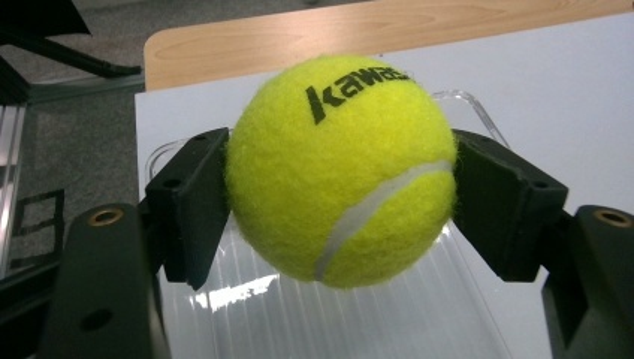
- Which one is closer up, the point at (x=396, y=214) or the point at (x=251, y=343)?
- The point at (x=396, y=214)
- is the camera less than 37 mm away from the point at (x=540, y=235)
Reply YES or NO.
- NO
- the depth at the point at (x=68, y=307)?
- 50 mm
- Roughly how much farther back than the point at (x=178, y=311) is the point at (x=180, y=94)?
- 79 mm
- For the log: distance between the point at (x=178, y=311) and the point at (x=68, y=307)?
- 138 mm
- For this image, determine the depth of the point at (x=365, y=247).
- 68 mm
